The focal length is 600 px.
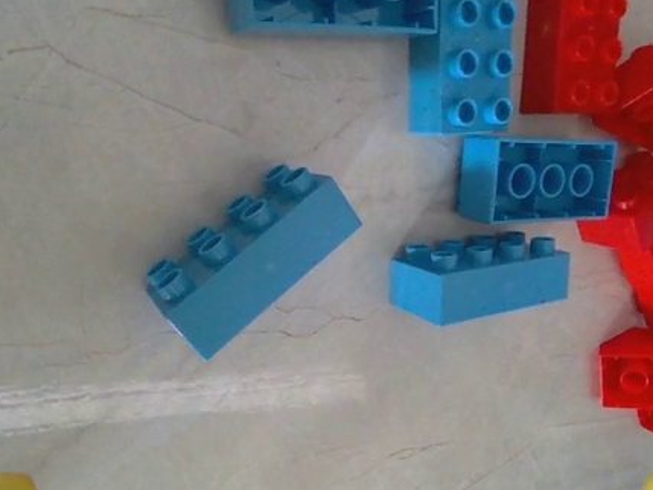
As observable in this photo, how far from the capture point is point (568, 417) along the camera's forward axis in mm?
299

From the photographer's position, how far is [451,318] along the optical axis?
0.210m

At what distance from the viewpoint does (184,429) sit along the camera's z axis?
0.206 metres

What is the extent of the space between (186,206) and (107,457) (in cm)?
8.8

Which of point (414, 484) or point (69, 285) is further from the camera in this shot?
point (414, 484)

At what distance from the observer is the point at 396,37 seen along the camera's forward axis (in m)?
0.216

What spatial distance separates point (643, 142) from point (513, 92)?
0.071 m

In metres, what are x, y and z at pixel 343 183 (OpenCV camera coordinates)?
(0.006, -0.022, 0.217)

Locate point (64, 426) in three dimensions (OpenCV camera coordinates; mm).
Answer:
(-84, 58, 188)

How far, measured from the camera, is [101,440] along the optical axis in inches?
7.63

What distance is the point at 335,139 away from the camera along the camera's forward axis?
0.697 ft

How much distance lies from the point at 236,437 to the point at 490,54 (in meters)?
0.164

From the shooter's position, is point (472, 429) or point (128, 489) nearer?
point (128, 489)

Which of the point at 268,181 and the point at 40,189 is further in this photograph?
the point at 268,181

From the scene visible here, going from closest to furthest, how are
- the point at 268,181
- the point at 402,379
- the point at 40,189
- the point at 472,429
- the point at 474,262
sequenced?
the point at 40,189 < the point at 268,181 < the point at 474,262 < the point at 402,379 < the point at 472,429

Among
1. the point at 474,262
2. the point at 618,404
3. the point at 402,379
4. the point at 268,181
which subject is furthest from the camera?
the point at 618,404

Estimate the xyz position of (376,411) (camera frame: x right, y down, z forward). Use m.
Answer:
(0.021, 0.069, 0.243)

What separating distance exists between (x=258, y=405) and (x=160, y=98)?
0.112 m

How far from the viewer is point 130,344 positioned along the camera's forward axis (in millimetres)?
192

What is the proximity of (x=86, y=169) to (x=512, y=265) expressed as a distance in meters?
0.147

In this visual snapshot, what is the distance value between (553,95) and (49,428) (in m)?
0.213

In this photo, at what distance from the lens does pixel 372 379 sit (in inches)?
9.41

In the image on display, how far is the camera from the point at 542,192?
0.758 feet
